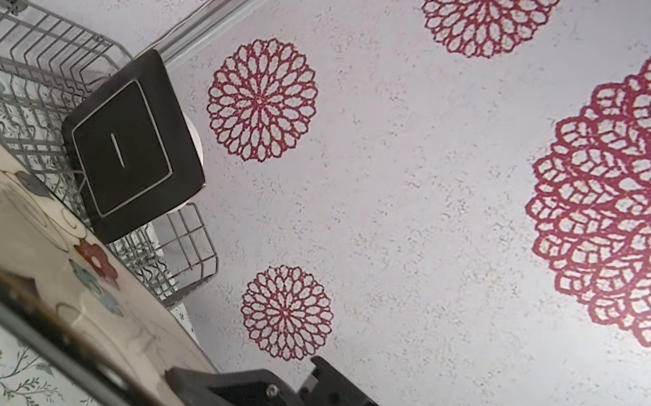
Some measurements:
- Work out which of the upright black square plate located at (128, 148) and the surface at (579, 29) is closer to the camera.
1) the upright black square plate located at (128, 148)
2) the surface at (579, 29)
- 1
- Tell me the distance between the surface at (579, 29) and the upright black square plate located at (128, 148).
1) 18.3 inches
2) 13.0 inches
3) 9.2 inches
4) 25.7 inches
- 4
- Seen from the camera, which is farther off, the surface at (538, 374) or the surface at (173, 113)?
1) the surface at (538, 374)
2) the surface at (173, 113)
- 1
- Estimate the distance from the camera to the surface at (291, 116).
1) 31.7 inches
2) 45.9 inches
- 1
